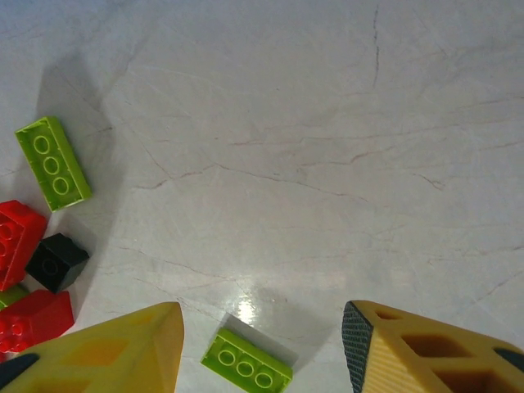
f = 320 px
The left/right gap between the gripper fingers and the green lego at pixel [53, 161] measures 15.4 centimetres to the left.
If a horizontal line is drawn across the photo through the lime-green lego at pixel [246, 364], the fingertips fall above it.
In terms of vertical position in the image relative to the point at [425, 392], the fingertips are further up.
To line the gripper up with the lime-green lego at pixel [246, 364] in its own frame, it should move 1.1 centimetres to the left and 14.8 centimetres down.
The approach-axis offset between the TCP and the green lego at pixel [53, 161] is 15.6 centimetres.
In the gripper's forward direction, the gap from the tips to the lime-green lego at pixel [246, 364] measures 9.3 centimetres.
